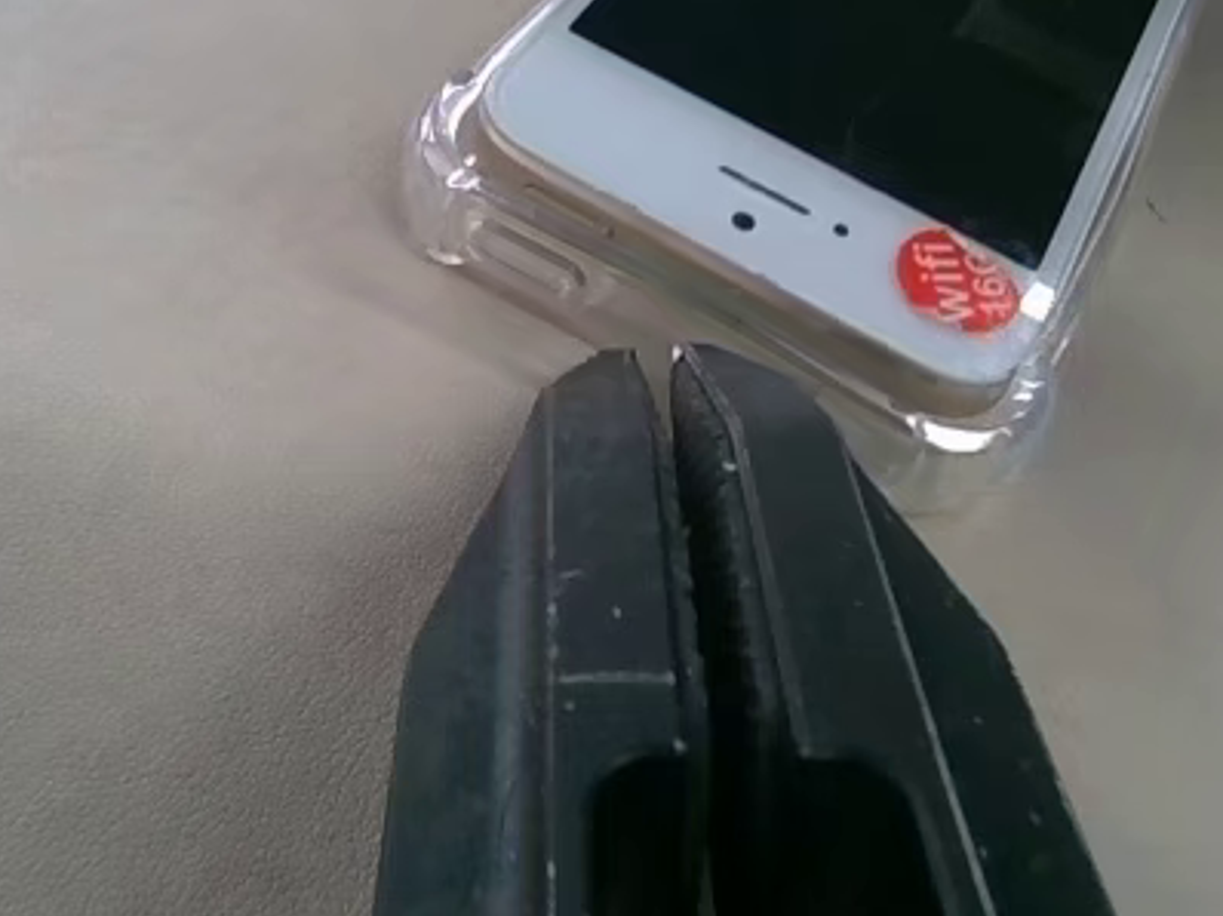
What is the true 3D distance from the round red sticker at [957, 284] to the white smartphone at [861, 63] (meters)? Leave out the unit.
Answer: 0.028
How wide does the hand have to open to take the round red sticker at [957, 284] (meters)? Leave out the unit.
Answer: 0.011
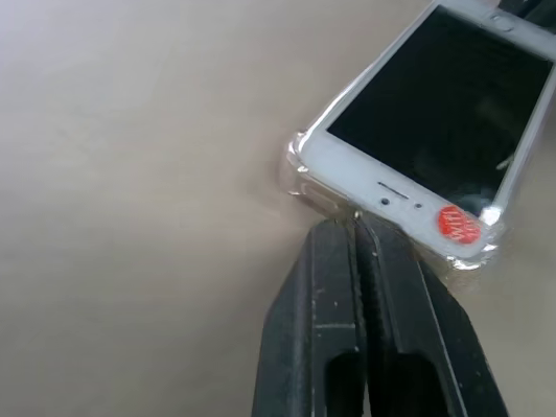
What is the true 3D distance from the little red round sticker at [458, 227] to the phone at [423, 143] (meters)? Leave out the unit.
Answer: 0.029
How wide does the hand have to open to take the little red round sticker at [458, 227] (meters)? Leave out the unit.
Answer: 0.012
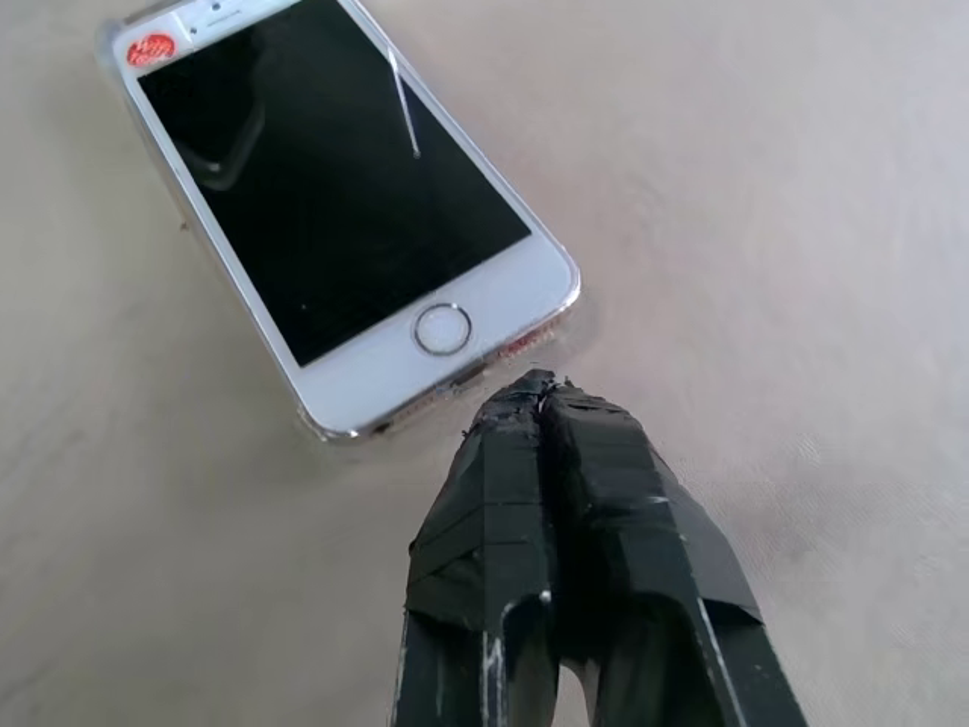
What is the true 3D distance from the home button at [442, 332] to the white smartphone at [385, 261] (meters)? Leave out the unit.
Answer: 0.020
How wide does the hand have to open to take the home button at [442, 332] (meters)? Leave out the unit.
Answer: 0.011
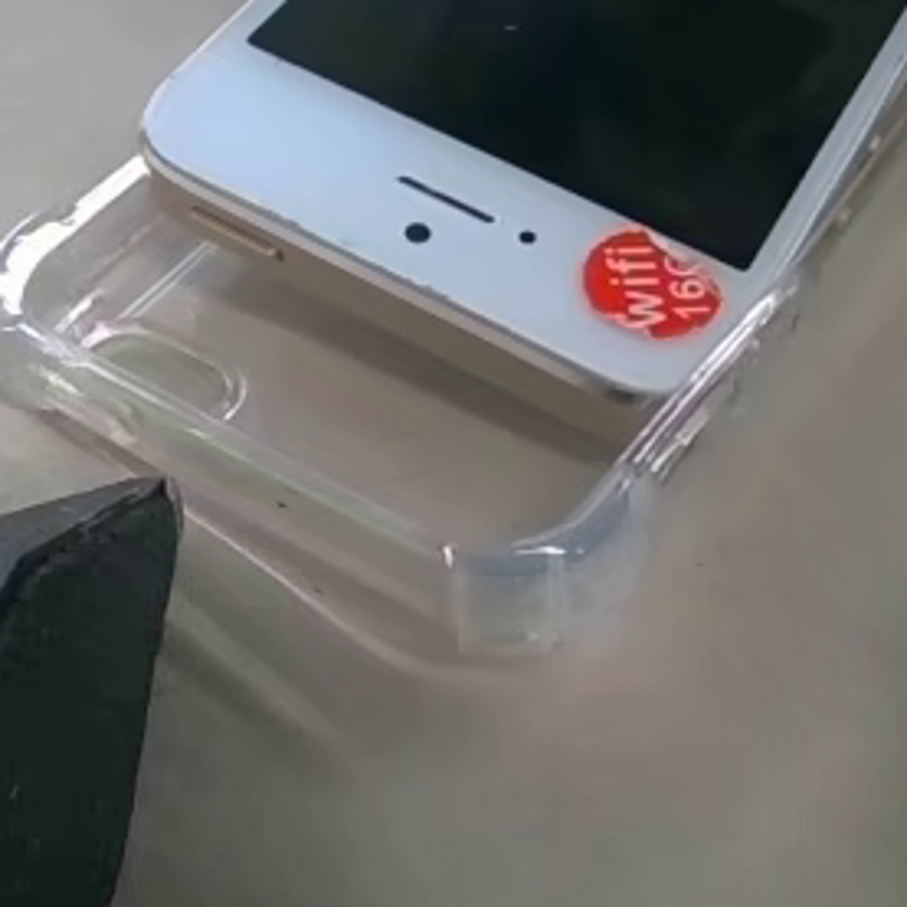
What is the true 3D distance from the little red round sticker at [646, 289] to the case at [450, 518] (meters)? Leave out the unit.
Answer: 0.025
